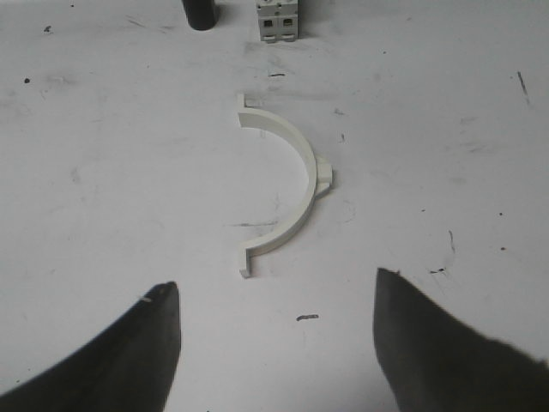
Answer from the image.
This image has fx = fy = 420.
What's the distance between the spot at pixel (416, 386) and the spot at pixel (45, 126)? Answer in millimeters.
=> about 380 mm
What is the distance between the camera and the spot at pixel (453, 318)? Answer in millimeters.
=> about 88 mm
For this photo, is the spot at pixel (194, 372) or the spot at pixel (45, 126) closer to the camera?
=> the spot at pixel (194, 372)
